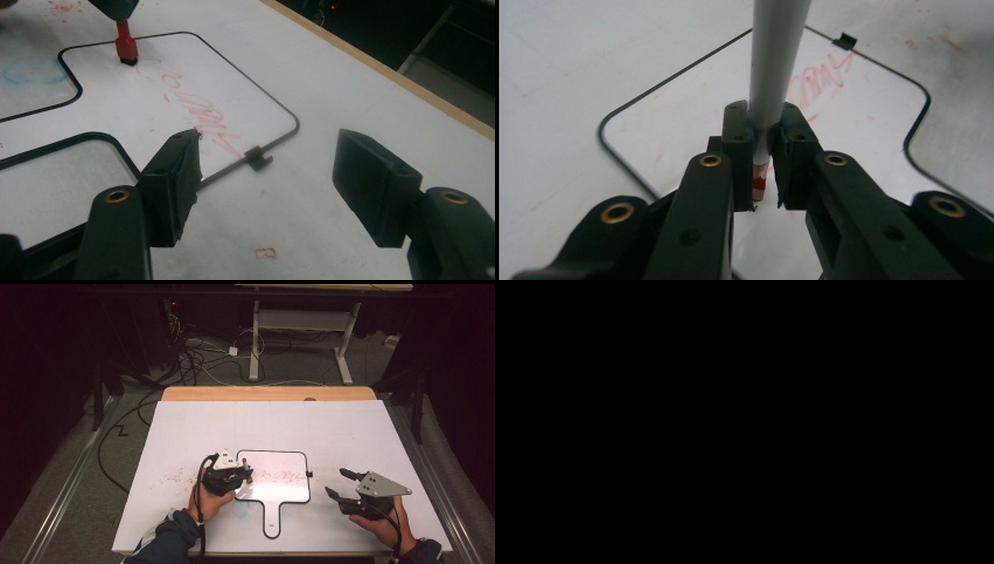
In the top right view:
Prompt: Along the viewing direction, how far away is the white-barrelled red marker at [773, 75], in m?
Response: 0.075 m

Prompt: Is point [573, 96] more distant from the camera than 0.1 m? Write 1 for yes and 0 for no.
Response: 1

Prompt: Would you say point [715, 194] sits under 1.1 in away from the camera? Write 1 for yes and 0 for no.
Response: 0

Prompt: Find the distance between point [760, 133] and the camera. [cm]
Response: 9.6 cm

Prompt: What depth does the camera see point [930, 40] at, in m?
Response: 0.256 m

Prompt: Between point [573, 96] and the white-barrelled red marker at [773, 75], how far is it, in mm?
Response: 165 mm

